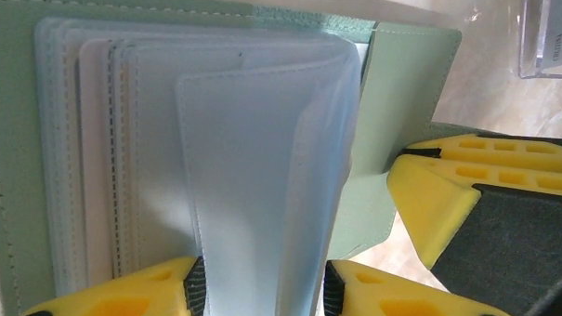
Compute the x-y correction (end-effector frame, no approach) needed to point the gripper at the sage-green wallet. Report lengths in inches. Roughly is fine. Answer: right 2 / up 2
